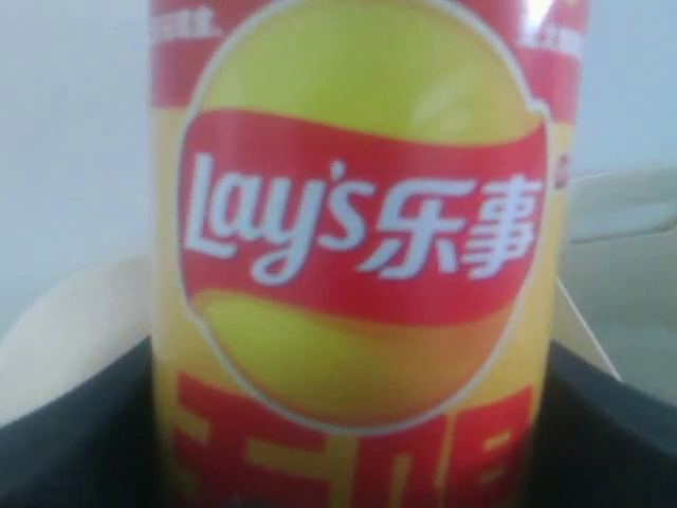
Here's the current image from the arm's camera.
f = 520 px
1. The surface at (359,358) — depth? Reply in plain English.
The scene depth at the surface at (359,358) is 65 mm.
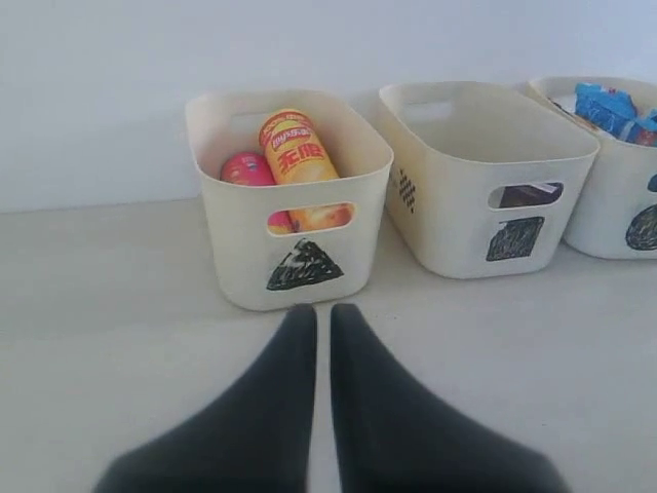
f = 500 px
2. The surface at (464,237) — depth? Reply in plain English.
The scene depth at the surface at (464,237) is 516 mm.
